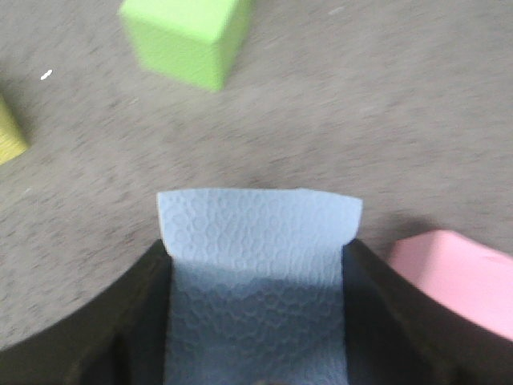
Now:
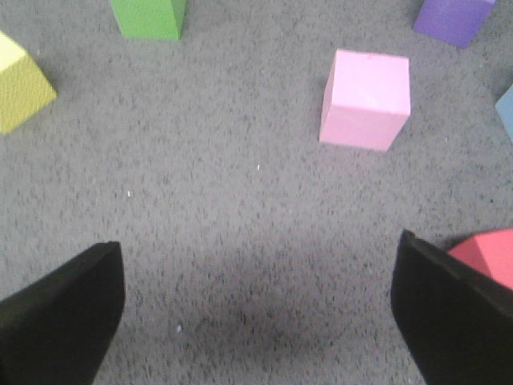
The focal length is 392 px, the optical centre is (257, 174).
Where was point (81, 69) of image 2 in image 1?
[70, 110]
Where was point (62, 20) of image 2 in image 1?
[62, 17]
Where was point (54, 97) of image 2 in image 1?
[20, 154]
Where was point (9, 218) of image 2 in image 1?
out of view
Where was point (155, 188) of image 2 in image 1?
hidden
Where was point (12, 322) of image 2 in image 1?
on the gripper
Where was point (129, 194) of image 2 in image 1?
hidden
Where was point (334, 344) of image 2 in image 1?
out of view
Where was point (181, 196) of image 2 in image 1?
hidden
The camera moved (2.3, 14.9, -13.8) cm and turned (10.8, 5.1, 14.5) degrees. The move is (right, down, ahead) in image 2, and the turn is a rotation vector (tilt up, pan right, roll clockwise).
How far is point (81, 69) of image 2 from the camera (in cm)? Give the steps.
In image 1: (70, 110)
Lens distortion: small
With the camera's turn undone = (70, 110) rotated by (-10.8, -5.1, -14.5) degrees = (25, 238)
Disparity in y = 238 - 69 = 169 px
Pixels from centre = 238 - 174 = 64 px
Depth = (focal length * move down - pixels from centre * move ahead) / disparity = (392 * 14.9 - 64 * (-13.8)) / 169 = (5840.8 - (-883.2)) / 169 = 6724 / 169 = 39.8 cm
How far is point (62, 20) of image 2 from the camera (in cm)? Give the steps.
In image 1: (62, 17)
Lens distortion: small
With the camera's turn undone = (62, 17) rotated by (-10.8, -5.1, -14.5) degrees = (2, 148)
Disparity in y = 148 - 20 = 128 px
Pixels from centre = 148 - 174 = -26 px
Depth = (focal length * move down - pixels from centre * move ahead) / disparity = (392 * 14.9 - (-26) * (-13.8)) / 128 = (5840.8 - 358.8) / 128 = 5482 / 128 = 42.8 cm
